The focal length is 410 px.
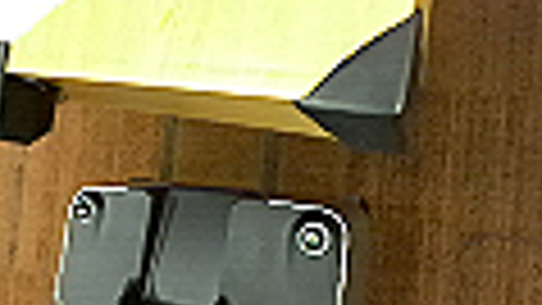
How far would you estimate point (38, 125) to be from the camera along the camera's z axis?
339 mm

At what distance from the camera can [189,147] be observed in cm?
116.3

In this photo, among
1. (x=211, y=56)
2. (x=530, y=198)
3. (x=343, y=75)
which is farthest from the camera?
(x=530, y=198)

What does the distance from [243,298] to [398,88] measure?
2.064 feet

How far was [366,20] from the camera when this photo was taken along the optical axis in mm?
201

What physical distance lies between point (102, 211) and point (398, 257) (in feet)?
2.20

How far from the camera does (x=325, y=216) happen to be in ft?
2.34

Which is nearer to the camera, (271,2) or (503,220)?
(271,2)

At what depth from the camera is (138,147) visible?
123.1 centimetres

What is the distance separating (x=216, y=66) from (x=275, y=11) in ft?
0.14

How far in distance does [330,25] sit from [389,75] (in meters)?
0.04

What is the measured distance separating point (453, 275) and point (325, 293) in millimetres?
352

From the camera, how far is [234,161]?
1101 millimetres

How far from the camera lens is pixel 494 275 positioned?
2.772 feet

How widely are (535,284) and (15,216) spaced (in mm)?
1537

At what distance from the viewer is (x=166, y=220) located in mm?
881

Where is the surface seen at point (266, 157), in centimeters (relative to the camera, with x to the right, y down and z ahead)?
(-1.2, 1.3, 106.7)

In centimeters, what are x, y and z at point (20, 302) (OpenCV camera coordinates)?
(-85.0, 51.1, 135.4)

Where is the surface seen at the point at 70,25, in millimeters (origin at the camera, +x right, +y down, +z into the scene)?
(-135, -86, 280)

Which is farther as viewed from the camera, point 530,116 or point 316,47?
point 530,116

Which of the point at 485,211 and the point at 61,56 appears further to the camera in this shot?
the point at 485,211

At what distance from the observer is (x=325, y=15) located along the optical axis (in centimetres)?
21.0

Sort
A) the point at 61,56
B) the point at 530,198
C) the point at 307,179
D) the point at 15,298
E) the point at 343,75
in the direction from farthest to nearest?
the point at 15,298 → the point at 307,179 → the point at 530,198 → the point at 61,56 → the point at 343,75
